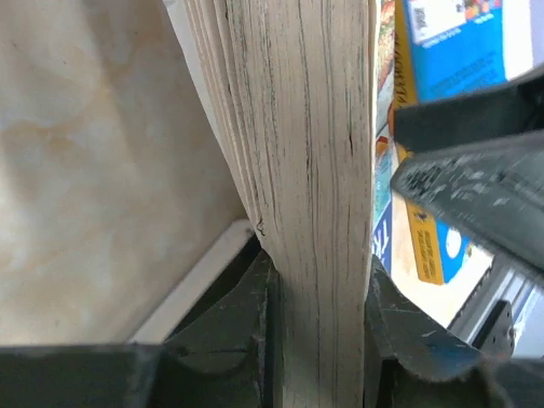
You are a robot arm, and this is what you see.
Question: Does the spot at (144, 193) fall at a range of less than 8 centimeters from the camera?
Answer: nope

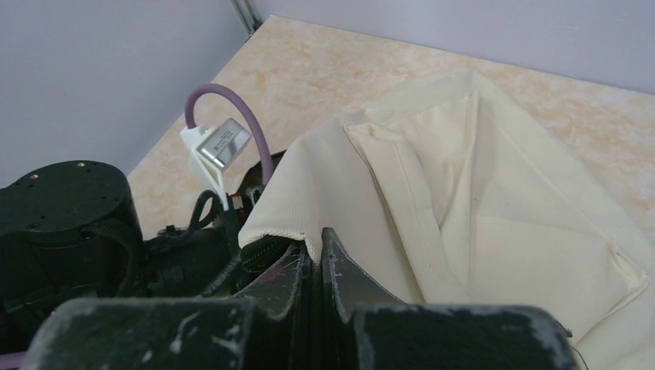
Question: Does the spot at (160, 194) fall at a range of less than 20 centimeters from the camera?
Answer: nope

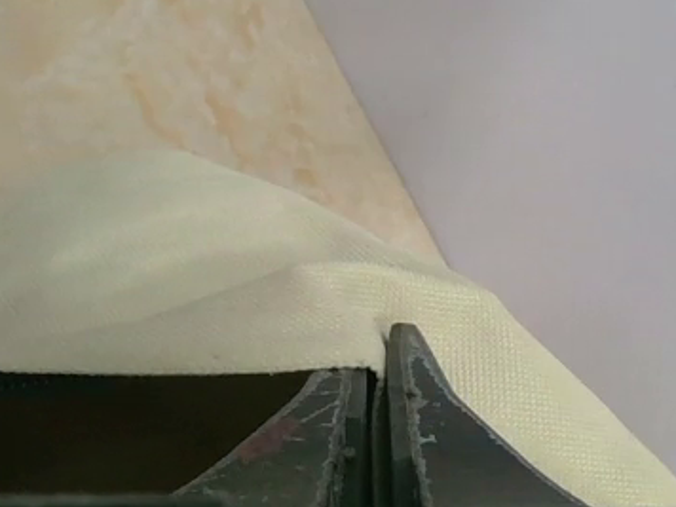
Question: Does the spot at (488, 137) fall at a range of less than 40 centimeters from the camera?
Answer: nope

